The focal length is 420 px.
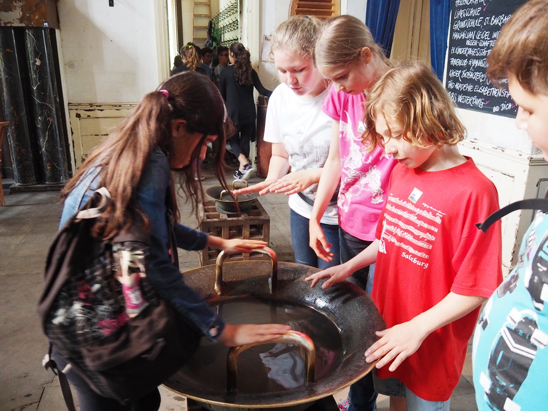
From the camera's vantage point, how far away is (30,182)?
16.4 feet

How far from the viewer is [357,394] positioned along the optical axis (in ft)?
4.75

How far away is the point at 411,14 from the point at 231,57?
7.12ft

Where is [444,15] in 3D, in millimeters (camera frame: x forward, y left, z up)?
(3738, -1501, 1670)

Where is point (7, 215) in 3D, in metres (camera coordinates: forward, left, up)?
(4.22, 2.65, -0.10)

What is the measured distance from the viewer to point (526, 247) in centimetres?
73

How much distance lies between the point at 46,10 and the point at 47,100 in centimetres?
94

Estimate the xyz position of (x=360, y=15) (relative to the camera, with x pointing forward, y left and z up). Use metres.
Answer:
(4.71, -0.97, 2.11)

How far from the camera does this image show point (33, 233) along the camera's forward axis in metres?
3.81

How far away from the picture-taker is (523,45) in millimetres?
606

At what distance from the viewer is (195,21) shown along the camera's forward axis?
10.8 m

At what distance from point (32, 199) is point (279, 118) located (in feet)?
12.9

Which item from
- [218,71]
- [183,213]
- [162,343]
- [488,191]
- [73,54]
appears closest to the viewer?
[162,343]

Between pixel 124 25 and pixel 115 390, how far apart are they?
5254 millimetres

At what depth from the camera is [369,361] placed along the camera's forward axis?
0.92m

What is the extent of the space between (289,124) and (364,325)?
3.14ft

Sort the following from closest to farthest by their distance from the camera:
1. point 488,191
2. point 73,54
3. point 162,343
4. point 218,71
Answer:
point 162,343, point 488,191, point 73,54, point 218,71

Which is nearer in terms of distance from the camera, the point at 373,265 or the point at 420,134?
the point at 420,134

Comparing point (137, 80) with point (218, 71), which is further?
point (218, 71)

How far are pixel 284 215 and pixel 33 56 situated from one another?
3229 millimetres

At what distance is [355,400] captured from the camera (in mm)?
1465

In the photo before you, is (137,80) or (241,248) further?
(137,80)

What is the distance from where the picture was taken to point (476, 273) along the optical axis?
977 millimetres
